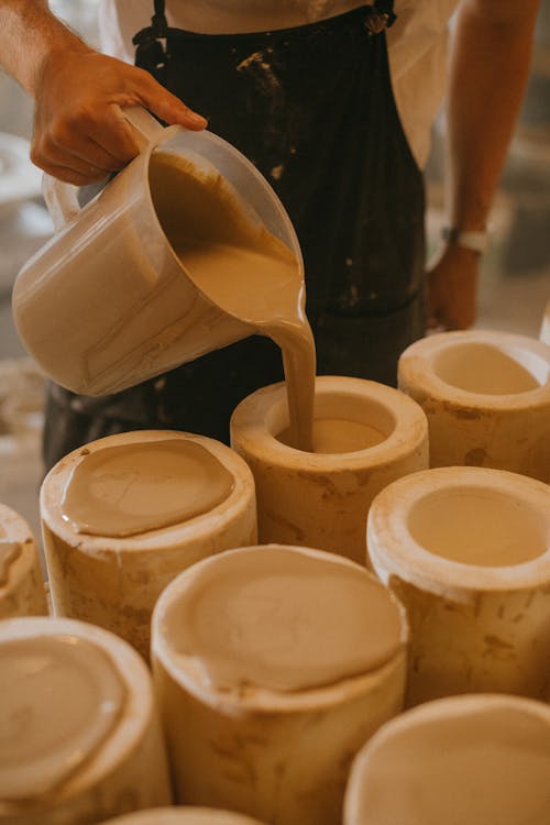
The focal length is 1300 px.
1. Estimate how far the pitcher handle at [68, 191] lies from the mold opening at [340, 422] in the physical scene. Answer in centimetres.
around 27.4 centimeters
2. Length of the mold opening at [340, 422], in centimetres?
around 10.1 centimeters
3. the pitcher handle how wide
Answer in centimetres.
around 3.3 centimeters
4. Could you check which is nearer to the camera, the mold opening at [340, 422] or the cylindrical plaster mold at [135, 558]?
the cylindrical plaster mold
5. Compared to 20 centimeters, is the cylindrical plaster mold at [135, 558] wider?
no
6. the white jug, width
Answer in centimetres.
around 16.2 centimeters
7. Distance between the cylindrical plaster mold at [135, 558] and the white jug at [132, 273] please
Answer in centimetres.
around 19.1 centimeters
